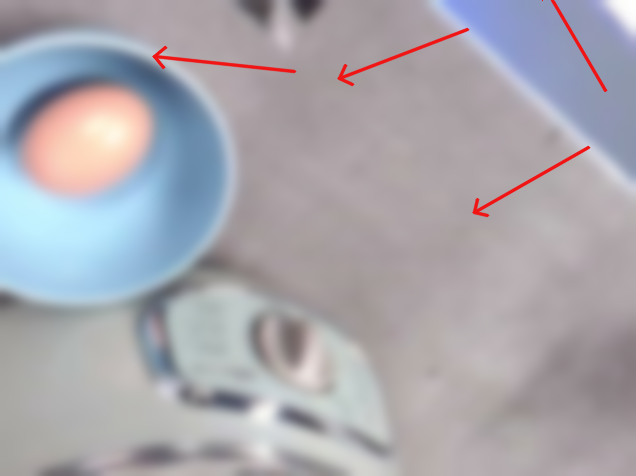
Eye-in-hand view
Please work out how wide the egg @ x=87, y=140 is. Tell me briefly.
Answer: Looks like 2.2 inches.
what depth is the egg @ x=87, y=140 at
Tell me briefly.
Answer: About 13.4 inches from the camera.
